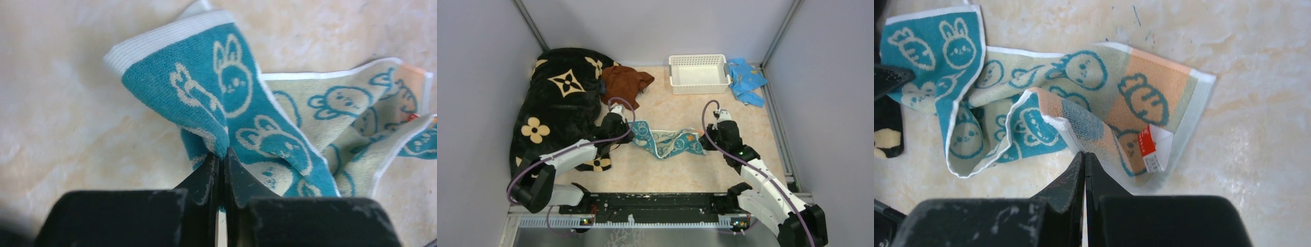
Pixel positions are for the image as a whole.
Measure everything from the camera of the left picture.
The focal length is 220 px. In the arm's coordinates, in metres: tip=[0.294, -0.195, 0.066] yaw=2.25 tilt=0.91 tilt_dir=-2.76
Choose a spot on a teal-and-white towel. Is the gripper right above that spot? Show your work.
Teal-and-white towel: at (232, 103)
Going straight down, the gripper lands at: (201, 144)
Offset right in the picture ~ 0.022 m
Offset up in the picture ~ 0.036 m
Picture right, in the arm's axes = (cos(yaw), sin(yaw)) = (cos(2.25), sin(2.25)) = (-0.628, 0.778)
Picture up, in the arm's axes = (-sin(yaw), cos(yaw)) = (-0.778, -0.628)
Move = offset right * picture right + offset up * picture up = 0.022 * (-0.628, 0.778) + 0.036 * (-0.778, -0.628) = (-0.042, -0.005) m
New position = tip + move = (0.294, -0.195) + (-0.042, -0.005) = (0.252, -0.200) m
Length of the move = sqrt((-0.042)**2 + (-0.005)**2) = 0.042 m
Lined up (within 0.02 m)? 0.042 >= 0.02, so no
